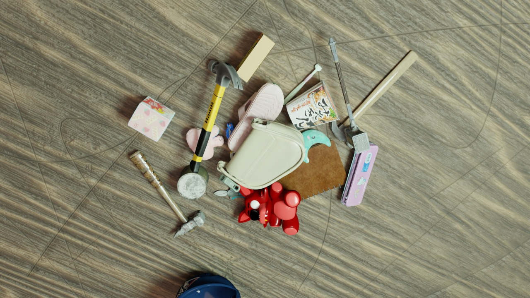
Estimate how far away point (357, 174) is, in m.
1.183
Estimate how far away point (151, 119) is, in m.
1.048
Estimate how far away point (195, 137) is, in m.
1.117
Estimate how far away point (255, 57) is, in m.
1.024
